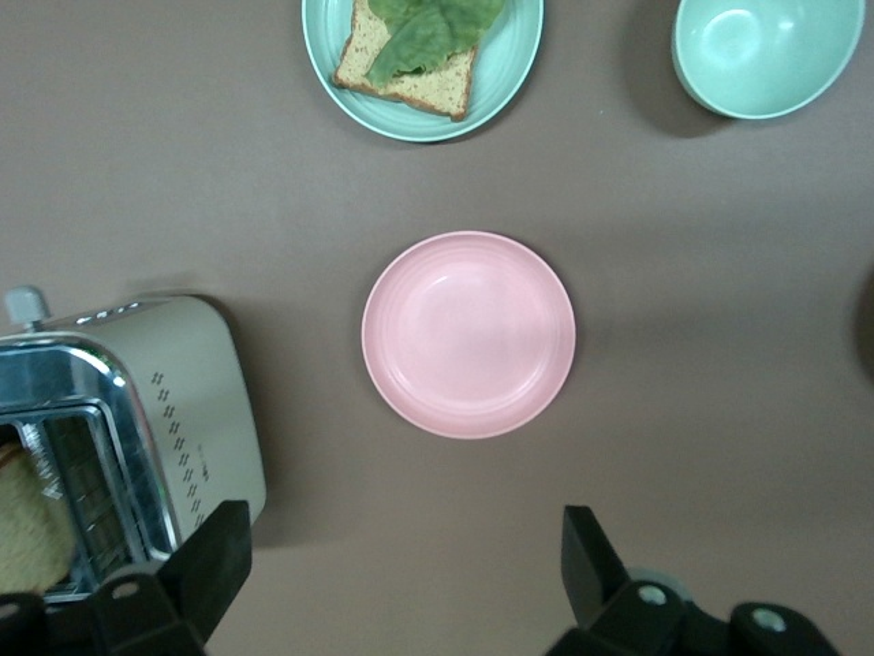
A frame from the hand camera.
Input: Suppose the image is cut down the middle and the two halves trade places. Would the toaster then sit in the left-hand half?
Output: No.
Input: Which way must the camera pan, right or left, for the toaster to leave the frame without ever passing the middle?
Output: Right.
